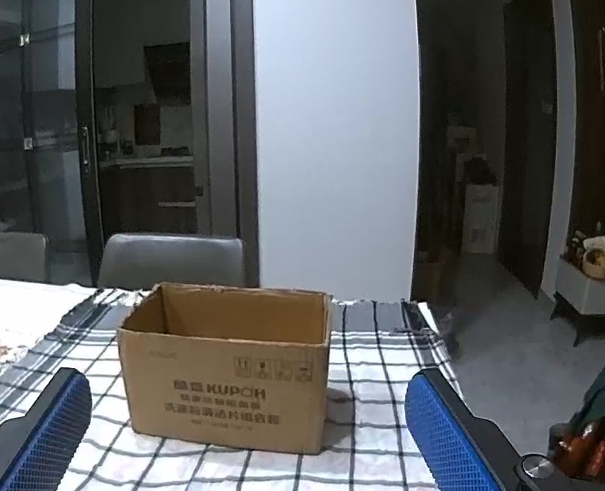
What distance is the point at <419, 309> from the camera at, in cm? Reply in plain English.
It's roughly 88 cm from the lens.
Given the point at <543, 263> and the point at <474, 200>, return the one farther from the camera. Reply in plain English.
The point at <474, 200> sits farther back.
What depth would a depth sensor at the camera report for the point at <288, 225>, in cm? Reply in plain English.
Around 169 cm.
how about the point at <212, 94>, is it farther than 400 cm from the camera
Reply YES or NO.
NO
